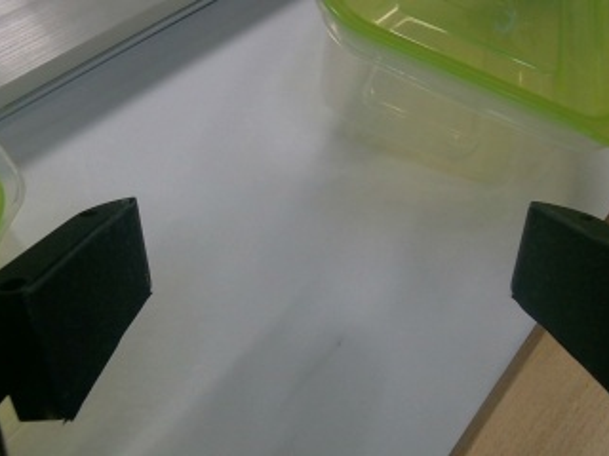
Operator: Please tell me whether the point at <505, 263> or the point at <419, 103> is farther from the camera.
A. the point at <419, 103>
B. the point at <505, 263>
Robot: A
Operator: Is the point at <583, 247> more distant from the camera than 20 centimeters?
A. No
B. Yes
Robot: A
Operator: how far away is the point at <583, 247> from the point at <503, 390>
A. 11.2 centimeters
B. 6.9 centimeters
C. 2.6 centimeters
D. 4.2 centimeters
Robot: B
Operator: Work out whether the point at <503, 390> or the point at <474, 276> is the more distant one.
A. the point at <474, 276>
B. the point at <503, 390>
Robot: A
